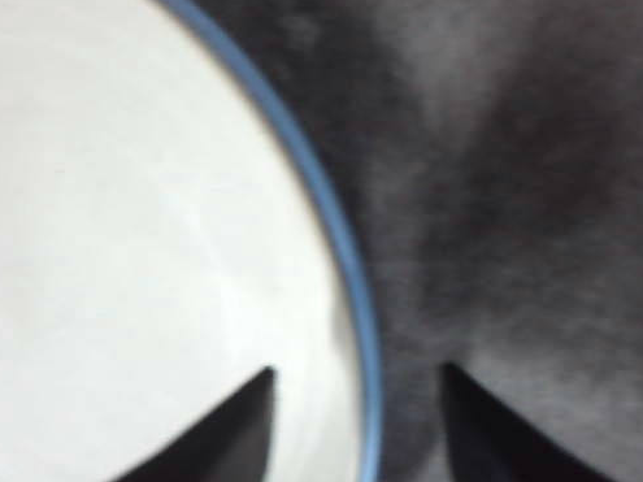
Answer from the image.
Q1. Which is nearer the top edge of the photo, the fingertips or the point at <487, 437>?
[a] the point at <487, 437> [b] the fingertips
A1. b

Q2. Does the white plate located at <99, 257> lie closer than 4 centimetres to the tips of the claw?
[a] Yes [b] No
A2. b

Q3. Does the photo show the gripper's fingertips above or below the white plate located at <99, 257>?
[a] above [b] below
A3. b

